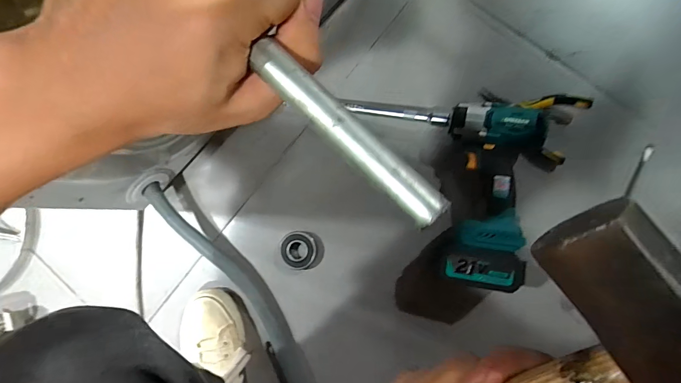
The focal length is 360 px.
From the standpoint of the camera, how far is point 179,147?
19.59 inches

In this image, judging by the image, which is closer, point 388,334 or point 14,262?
point 388,334

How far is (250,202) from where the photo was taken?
0.612 metres

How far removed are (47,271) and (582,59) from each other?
0.955 metres

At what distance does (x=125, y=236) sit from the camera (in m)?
0.617

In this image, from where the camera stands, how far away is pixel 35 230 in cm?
64.2

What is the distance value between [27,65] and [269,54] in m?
0.090

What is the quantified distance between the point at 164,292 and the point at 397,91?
51.1 cm

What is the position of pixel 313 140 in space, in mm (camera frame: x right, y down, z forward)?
(-44, -84, 592)

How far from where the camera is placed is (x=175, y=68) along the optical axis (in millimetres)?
122

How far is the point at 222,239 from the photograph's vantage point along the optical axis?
1.989 feet

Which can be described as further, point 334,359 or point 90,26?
point 334,359

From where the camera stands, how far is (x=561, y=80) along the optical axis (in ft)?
1.715

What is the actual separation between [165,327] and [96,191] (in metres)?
0.266

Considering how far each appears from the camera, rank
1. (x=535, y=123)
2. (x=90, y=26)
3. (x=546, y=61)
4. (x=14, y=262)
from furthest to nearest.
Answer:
(x=14, y=262) > (x=546, y=61) > (x=535, y=123) > (x=90, y=26)

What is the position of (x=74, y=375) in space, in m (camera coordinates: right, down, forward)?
(-0.144, 0.100, 0.198)

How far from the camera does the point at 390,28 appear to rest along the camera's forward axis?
1.954 ft

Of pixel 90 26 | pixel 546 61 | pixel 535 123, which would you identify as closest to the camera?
pixel 90 26

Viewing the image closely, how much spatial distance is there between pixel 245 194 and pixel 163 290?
21.4 centimetres

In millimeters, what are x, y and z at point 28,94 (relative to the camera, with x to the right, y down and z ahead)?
(-116, -36, 135)

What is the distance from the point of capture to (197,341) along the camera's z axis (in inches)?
21.99

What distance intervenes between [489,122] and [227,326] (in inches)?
19.08
